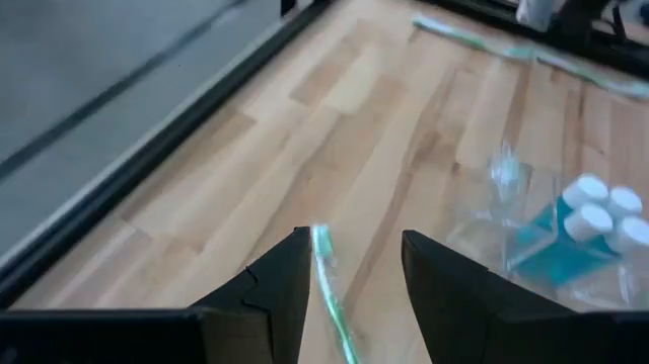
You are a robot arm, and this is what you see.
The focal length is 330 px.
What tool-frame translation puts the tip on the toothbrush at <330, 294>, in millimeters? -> 8 mm left, 126 mm down, 132 mm forward.
